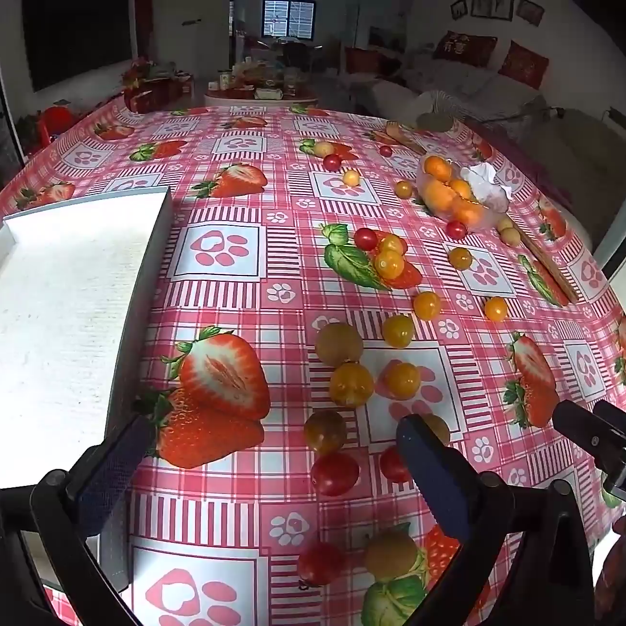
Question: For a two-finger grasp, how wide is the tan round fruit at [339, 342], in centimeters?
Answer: around 2.7 centimeters

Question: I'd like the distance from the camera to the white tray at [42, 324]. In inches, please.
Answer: around 7.0 inches

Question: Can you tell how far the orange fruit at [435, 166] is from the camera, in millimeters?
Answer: around 275 millimeters

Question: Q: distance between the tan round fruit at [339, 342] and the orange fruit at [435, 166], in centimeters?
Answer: around 27.8 centimeters

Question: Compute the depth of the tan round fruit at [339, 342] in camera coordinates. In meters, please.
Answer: around 0.164 meters

